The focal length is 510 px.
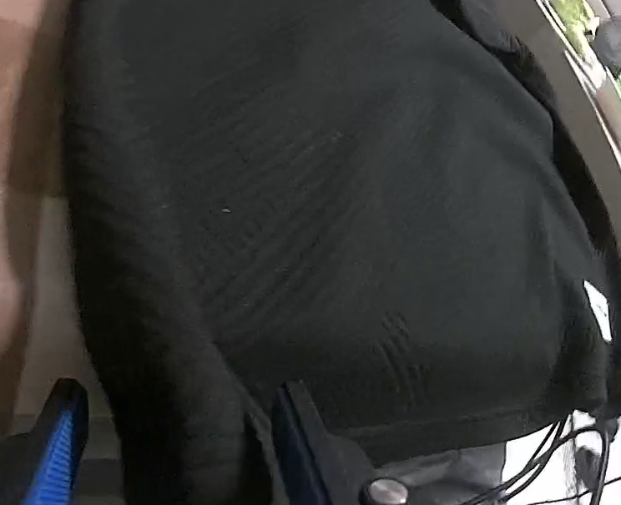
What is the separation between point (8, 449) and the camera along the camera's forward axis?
78mm

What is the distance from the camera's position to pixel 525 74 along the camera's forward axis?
545mm

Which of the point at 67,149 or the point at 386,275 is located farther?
the point at 386,275

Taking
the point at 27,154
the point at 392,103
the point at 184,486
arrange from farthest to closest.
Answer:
the point at 392,103, the point at 27,154, the point at 184,486

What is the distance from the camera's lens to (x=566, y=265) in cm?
37.5

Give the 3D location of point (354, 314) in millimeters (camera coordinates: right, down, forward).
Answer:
(16, 22, 183)

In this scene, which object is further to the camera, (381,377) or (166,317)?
(381,377)

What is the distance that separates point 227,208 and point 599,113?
87.7cm

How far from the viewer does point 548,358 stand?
30.7 cm

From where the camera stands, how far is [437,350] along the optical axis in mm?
212

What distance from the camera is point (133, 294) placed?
11.3 cm

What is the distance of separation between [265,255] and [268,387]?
0.043 metres

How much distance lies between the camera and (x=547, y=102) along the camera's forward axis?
541 millimetres

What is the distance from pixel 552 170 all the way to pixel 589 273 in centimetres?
10.4

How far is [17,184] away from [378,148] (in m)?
0.165

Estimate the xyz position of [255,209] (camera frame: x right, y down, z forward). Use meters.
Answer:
(-0.018, -0.015, 0.173)

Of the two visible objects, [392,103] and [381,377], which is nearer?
[381,377]

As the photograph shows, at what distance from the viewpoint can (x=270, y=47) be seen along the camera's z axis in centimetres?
22.3

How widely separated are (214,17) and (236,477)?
18.6cm

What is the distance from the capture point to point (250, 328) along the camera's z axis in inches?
5.92

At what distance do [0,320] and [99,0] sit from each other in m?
0.118

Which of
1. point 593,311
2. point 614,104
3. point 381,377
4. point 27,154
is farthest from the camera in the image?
point 614,104

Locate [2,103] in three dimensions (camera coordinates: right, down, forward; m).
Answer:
(-0.092, -0.047, 0.132)
